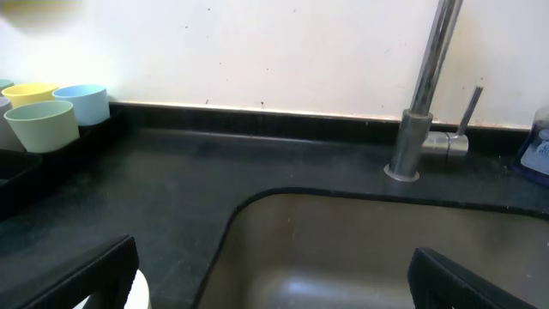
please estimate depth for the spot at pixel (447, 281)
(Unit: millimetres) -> 77 mm
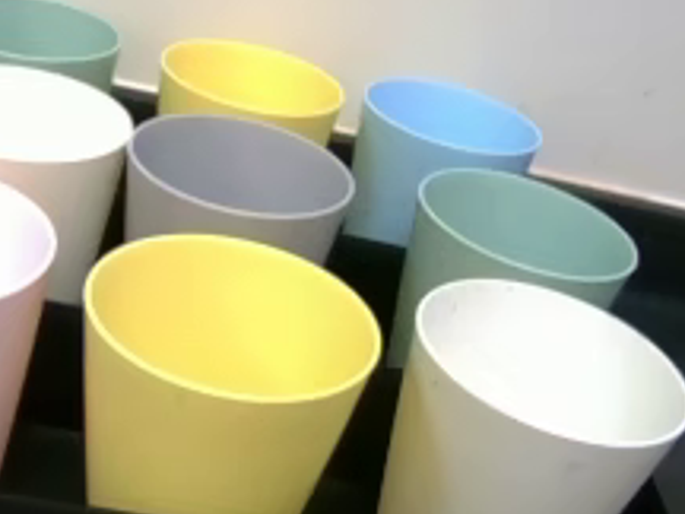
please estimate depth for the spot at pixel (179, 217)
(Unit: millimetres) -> 319 mm
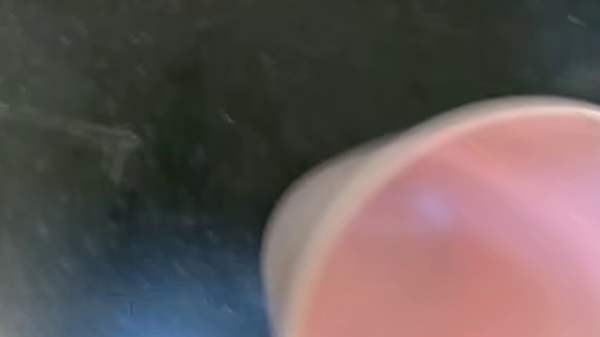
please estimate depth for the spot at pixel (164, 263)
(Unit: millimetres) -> 176 mm
